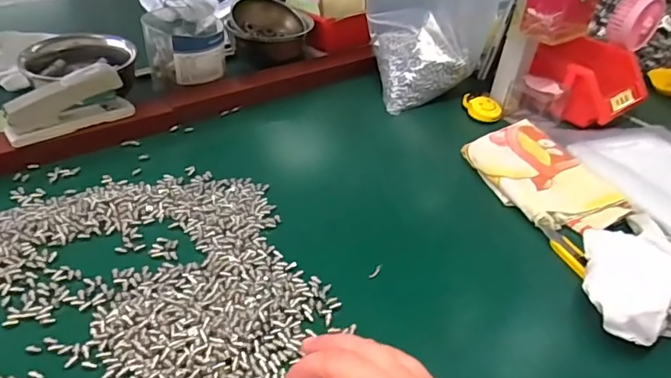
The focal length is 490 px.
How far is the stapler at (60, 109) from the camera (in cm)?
52.2
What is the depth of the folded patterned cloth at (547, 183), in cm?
53.5
